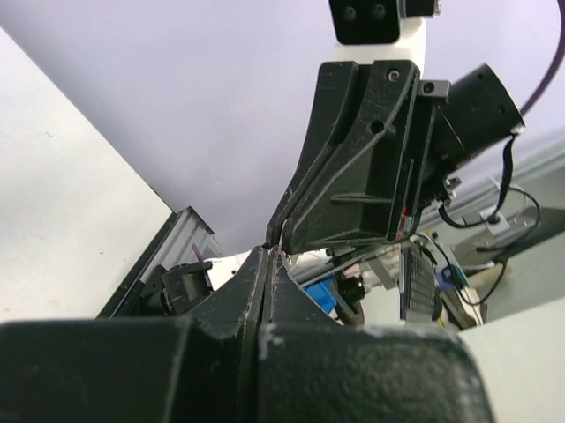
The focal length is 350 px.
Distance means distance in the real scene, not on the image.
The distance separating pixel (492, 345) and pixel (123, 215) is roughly 2.449 meters.
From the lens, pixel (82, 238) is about 0.539 meters away.
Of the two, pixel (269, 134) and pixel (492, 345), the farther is pixel (492, 345).
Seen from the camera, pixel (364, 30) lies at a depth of 0.209 meters.
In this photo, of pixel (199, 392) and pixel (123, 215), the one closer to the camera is pixel (199, 392).
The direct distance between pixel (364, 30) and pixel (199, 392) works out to 0.222 meters.
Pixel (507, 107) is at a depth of 0.243 meters.
